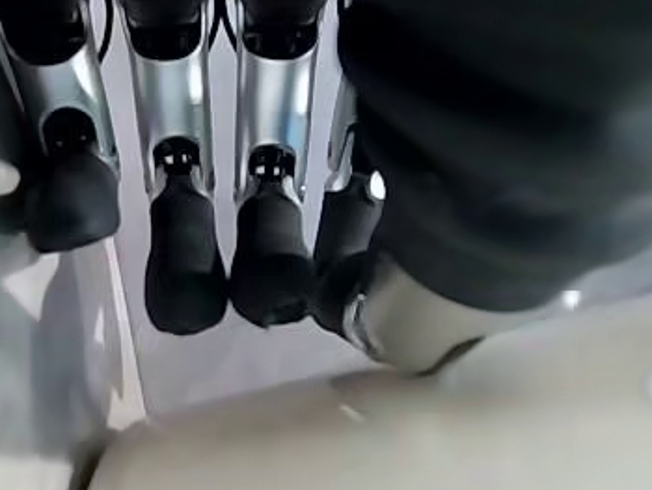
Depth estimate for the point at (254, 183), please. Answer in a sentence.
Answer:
It's 137mm away.
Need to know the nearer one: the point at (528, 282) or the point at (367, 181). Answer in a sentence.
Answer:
Pretty sure it's the point at (528, 282).
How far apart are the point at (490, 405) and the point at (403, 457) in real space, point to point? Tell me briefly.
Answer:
~25mm
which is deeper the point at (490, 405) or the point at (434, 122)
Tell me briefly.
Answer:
the point at (490, 405)
